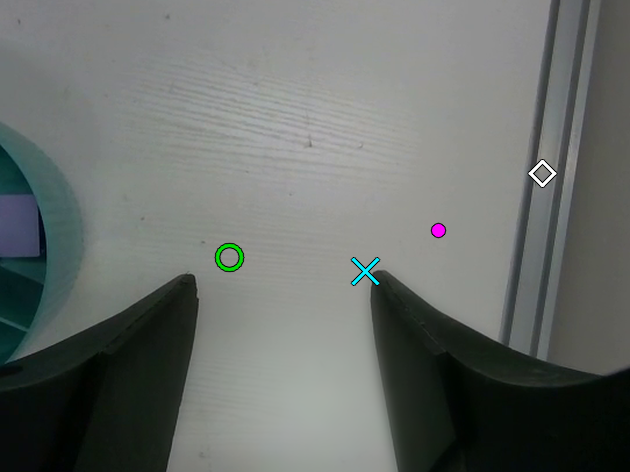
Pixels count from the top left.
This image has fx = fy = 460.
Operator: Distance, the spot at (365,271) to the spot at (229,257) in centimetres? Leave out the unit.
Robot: 9.9
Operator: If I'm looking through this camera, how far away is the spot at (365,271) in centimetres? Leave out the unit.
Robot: 33.7
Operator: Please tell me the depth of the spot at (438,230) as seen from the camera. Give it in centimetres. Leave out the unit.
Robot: 35.1
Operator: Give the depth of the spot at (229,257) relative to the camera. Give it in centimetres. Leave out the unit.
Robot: 31.0
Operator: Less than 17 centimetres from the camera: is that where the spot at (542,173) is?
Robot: No.
